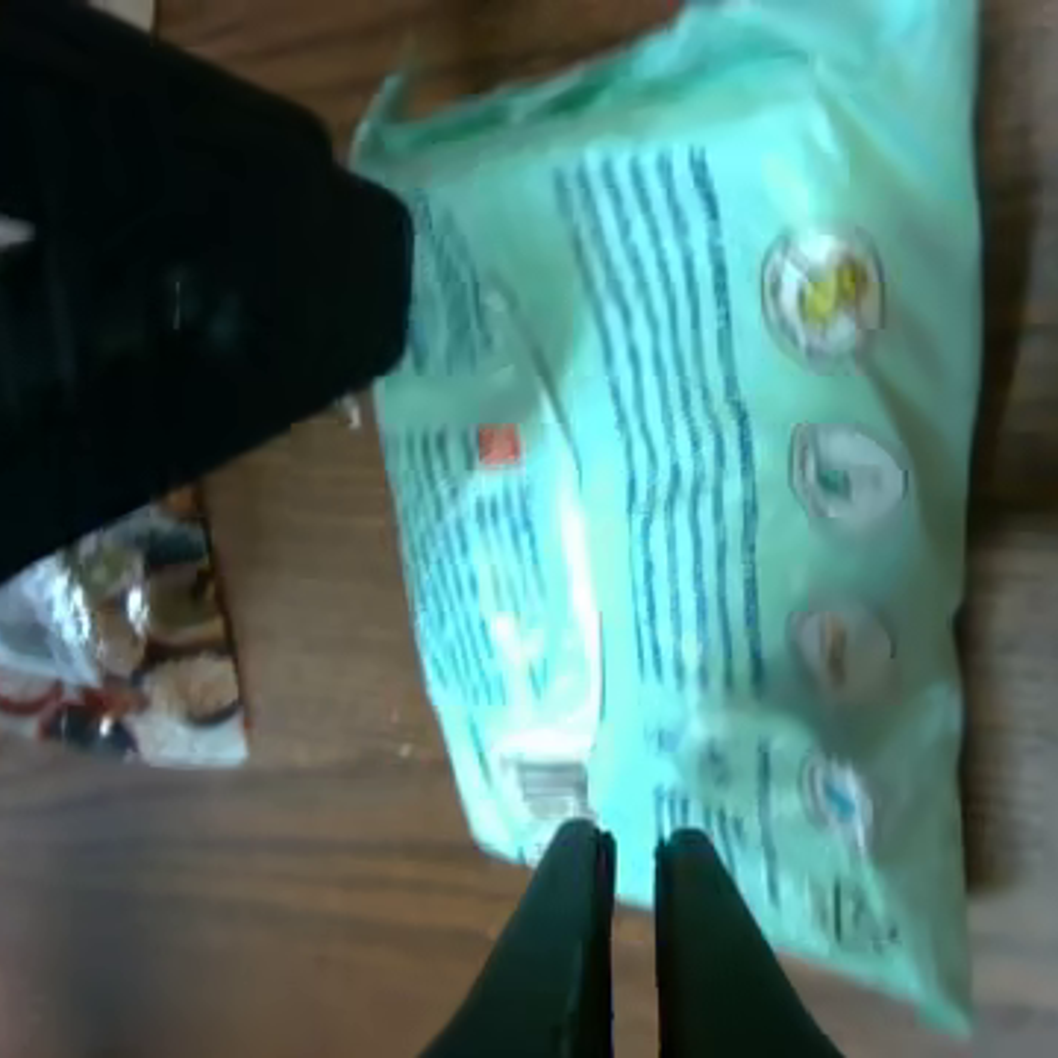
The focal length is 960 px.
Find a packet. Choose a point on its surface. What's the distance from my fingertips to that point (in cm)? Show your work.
Where the fingertips would meet: at (656, 874), depth ≈ 9.5 cm
Packet: at (727, 442), depth ≈ 10.1 cm
Ahead = object depth - fingertip depth = 10.1 - 9.5 = 0.6 cm
Right of the fingertips ≈ 0.7 cm
Down from the fingertips ≈ -4.4 cm
Total distance = √(ahead² + right² + down²) = √(0.6² + 0.7² + (-4.4)²) = 4.5 cm
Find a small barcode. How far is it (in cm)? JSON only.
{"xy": [551, 786], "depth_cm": 13.6}
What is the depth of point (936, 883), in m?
0.113
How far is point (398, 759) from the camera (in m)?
0.189
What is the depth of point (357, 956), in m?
0.220
